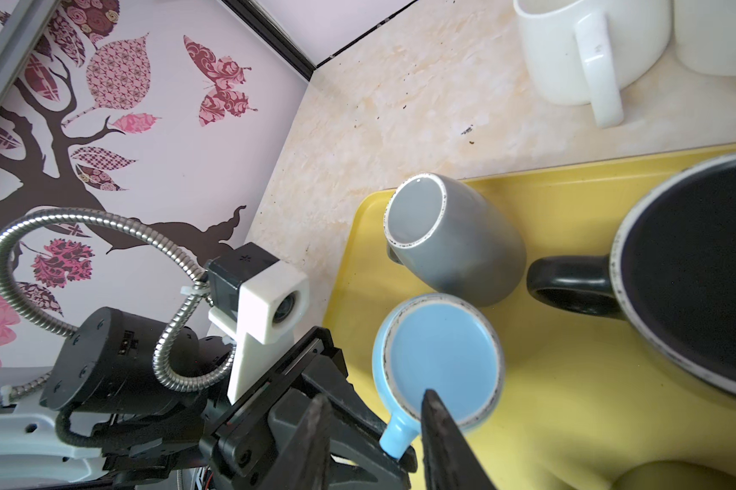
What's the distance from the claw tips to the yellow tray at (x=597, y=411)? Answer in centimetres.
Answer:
16.3 centimetres
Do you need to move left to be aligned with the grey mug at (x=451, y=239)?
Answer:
No
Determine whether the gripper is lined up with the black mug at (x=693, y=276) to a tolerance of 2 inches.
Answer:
No
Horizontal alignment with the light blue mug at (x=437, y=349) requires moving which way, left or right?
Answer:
Right
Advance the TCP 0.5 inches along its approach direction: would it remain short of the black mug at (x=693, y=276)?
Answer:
Yes
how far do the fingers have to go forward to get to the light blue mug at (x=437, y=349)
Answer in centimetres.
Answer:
4.4 centimetres
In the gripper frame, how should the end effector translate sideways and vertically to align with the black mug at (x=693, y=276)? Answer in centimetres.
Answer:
Right 11.1 centimetres, up 3.4 centimetres
